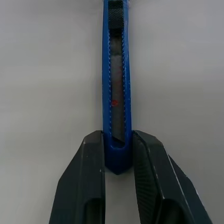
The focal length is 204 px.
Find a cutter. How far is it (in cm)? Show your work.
Pixel: (116, 93)
Edges: (102, 87), (130, 86)
Size in the image = √((130 - 102)² + (87 - 86)²) = 28 px
Physical size ≈ 1.4 cm
Distance from the camera = focal length · physical size / size in the image = 204 · 1.4 / 28 = 10.2 cm
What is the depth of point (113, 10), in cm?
11.7
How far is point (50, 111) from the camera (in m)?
0.111
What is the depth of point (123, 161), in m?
0.092
